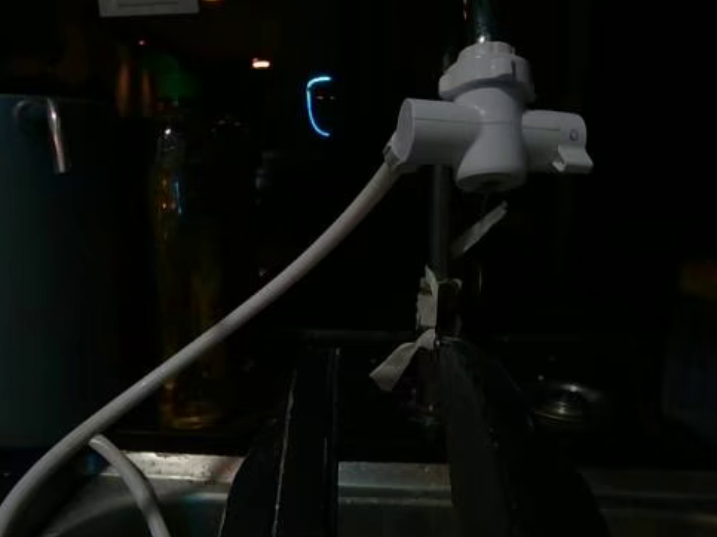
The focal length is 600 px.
From this vantage point, how far off is the spot at pixel (193,490), in cm? A rough figure will do. 42 cm.
Is the spot at pixel (54,436) less than 20 cm from the camera? (yes/no) No.
The spot at pixel (469,390) — depth, in cm? A rough figure will do. 9 cm.
How far does the spot at pixel (573,58) lie from the point of view of this shot, in cm? A rough figure will do. 48 cm.
Depth check: is the spot at pixel (208,249) in front of the spot at pixel (293,462) from the camera's point of view? (yes/no) No.
For the log: distance between the spot at pixel (293,462) and the spot at pixel (489,404), in cm? A rough figure will do. 3 cm.
How far off is the spot at pixel (489,404) from whoever took this picture, in cm? A rough figure will do. 8 cm.
Judging from the image, how far is the spot at pixel (469,390) from the spot at pixel (193,490), in cm? A rough figure will do. 38 cm.
